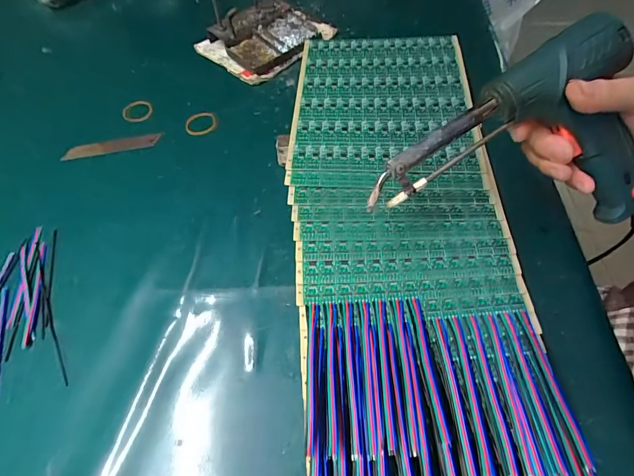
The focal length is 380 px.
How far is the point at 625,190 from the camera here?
268 millimetres

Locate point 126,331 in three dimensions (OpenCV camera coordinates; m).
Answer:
(-0.146, 0.072, 0.298)

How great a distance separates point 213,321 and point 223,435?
0.08 meters

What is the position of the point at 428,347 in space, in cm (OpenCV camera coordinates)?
(7.7, 7.5, 25.7)

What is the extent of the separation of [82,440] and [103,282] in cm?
11.7

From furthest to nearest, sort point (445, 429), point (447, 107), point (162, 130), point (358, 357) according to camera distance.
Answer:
point (162, 130) > point (447, 107) > point (358, 357) > point (445, 429)

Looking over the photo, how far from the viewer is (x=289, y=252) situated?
0.33m

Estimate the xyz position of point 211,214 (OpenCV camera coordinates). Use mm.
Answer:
(-100, -22, 363)

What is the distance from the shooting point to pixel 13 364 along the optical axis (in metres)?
0.29

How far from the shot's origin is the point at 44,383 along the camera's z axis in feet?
0.94

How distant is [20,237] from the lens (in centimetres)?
35.6

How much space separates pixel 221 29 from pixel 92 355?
40.6 centimetres

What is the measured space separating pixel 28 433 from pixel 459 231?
0.34 metres

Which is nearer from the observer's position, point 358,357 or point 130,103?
point 358,357

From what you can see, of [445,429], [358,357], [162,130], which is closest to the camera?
[445,429]

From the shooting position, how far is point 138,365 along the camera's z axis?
0.29 m

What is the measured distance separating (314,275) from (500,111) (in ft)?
0.56

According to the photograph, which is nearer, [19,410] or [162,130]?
[19,410]

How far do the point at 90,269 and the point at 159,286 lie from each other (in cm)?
6.6

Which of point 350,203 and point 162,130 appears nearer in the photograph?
point 350,203

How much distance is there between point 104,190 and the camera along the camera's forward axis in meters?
0.38

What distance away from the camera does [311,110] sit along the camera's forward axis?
0.36 metres

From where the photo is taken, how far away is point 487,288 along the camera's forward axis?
26.9 centimetres
